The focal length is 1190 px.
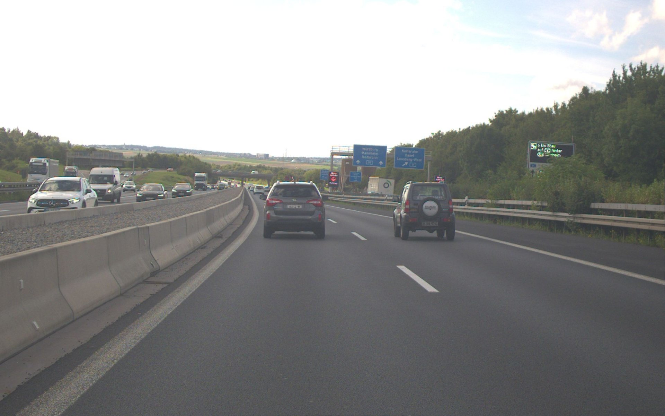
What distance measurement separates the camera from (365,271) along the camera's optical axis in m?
21.6

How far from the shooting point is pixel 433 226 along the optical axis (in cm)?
3389

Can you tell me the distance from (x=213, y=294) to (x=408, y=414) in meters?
9.29

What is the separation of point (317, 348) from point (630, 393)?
343cm

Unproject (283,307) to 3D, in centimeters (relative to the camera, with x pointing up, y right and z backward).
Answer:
(-132, -60, -1520)

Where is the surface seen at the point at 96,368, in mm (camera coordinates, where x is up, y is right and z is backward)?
(-1377, -1965, -9981)

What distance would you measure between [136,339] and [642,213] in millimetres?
29772

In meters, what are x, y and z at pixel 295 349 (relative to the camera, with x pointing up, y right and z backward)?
(-1.38, -0.33, -11.32)

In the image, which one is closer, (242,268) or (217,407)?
(217,407)

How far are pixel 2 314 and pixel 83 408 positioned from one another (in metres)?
2.66

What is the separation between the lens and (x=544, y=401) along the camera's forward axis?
858 centimetres

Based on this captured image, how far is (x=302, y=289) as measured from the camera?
17.9 m

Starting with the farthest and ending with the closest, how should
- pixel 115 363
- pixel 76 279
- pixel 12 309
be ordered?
pixel 76 279
pixel 12 309
pixel 115 363

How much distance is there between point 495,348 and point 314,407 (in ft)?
11.7

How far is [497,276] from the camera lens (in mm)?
20574

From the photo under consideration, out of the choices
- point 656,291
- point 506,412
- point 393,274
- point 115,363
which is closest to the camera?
point 506,412

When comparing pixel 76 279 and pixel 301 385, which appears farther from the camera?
pixel 76 279

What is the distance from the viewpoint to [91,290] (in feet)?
48.0

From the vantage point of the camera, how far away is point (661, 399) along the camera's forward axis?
863 cm

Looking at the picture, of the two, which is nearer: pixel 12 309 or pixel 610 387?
pixel 610 387

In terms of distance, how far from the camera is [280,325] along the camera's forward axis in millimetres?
13223

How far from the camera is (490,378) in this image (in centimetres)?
972

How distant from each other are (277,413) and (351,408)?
1.70 feet
